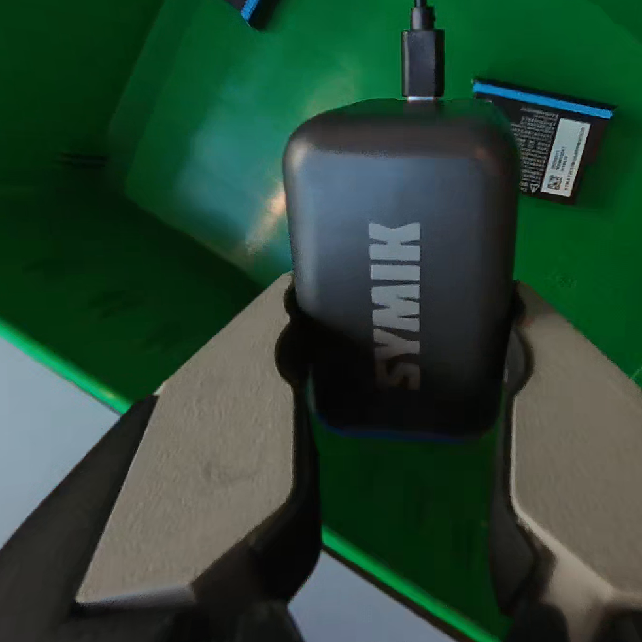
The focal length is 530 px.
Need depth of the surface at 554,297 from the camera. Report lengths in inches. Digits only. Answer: 8.8
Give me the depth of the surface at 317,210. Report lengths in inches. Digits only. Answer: 4.2
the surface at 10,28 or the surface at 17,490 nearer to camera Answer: surface at 10,28
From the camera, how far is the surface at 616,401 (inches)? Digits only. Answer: 3.2
